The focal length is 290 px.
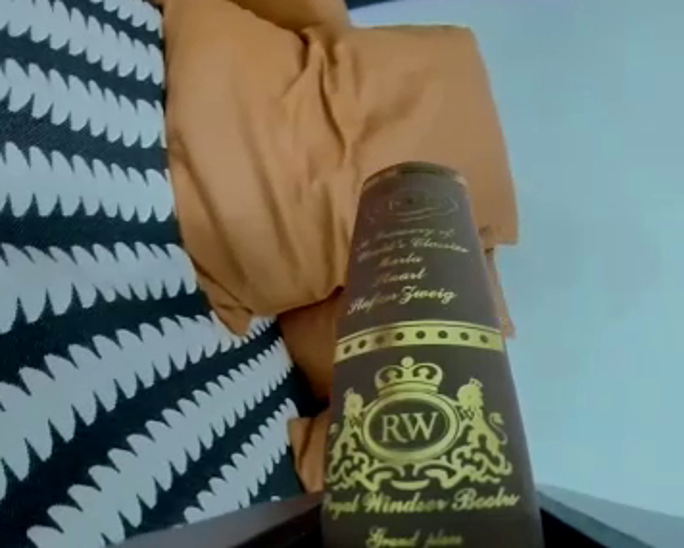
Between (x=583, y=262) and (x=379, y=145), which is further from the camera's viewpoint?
(x=583, y=262)

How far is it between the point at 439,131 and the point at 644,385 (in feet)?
2.44

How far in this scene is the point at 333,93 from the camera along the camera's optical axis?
32.2 centimetres

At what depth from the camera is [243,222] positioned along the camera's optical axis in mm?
279

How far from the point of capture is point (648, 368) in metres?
0.41

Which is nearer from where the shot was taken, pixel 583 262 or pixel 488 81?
pixel 488 81

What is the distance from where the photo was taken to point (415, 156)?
354 mm

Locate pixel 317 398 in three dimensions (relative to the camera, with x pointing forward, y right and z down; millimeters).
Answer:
(395, -41, 173)

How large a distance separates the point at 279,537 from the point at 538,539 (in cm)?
7.1

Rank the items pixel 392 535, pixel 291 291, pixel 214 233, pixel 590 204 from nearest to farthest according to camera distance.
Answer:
pixel 392 535 → pixel 214 233 → pixel 291 291 → pixel 590 204

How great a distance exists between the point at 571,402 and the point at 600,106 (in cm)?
68.7

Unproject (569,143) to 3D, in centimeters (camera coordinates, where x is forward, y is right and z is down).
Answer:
(47.0, 43.1, -30.0)

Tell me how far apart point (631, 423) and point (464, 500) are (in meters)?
0.83

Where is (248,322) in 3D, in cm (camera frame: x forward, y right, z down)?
(31.3, -9.9, 4.7)

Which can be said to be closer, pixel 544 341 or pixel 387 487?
pixel 387 487

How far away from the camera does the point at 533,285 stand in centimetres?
49.6

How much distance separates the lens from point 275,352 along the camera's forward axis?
358 millimetres

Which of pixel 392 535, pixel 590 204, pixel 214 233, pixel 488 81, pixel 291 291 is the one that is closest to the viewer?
pixel 392 535

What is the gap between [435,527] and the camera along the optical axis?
49 millimetres

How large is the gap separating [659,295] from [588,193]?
308 millimetres

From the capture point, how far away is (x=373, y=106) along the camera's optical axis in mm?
339

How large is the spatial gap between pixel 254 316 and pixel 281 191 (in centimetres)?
13.5

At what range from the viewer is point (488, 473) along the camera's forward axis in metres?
0.05
